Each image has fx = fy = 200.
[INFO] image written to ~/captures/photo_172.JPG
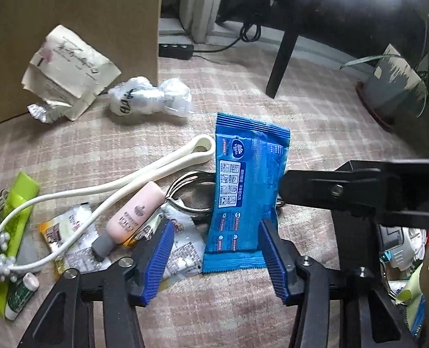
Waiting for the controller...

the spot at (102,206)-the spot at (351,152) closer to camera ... The spot at (102,206)
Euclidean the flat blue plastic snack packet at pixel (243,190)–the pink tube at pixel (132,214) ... 3.4in
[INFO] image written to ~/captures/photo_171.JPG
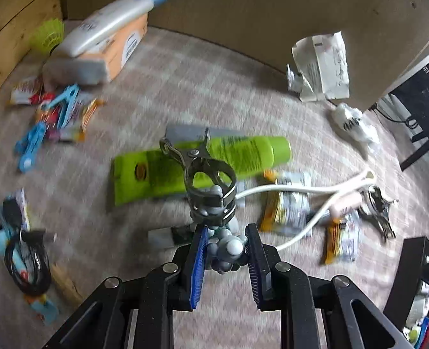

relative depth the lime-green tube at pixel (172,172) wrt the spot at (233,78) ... -2.3in
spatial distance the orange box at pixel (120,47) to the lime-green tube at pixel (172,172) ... 5.7in
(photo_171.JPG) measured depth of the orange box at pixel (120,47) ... 6.1in
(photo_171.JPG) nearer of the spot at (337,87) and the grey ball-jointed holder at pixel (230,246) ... The grey ball-jointed holder at pixel (230,246)
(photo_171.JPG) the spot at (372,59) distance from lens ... 6.0in
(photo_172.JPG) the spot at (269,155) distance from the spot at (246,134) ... 1.0in
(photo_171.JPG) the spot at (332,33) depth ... 5.7in
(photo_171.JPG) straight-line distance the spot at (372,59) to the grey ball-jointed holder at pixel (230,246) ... 10.5in
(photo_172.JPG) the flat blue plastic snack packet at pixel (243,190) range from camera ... 6.0in
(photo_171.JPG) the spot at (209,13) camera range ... 7.3in
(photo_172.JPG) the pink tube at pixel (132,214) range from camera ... 5.4in
